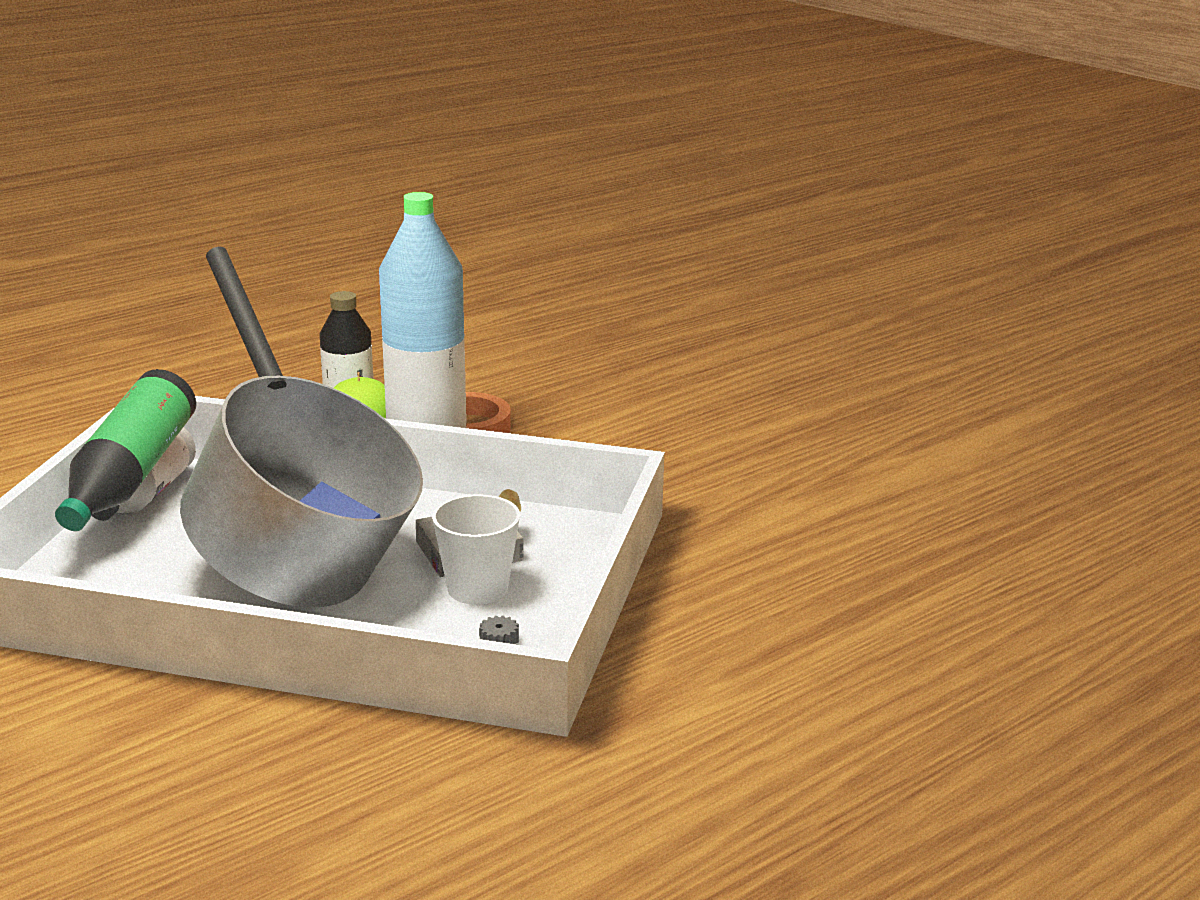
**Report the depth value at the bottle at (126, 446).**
around 1.53 metres

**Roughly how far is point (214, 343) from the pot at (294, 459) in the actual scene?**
around 0.55 metres

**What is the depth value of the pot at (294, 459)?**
around 1.57 metres

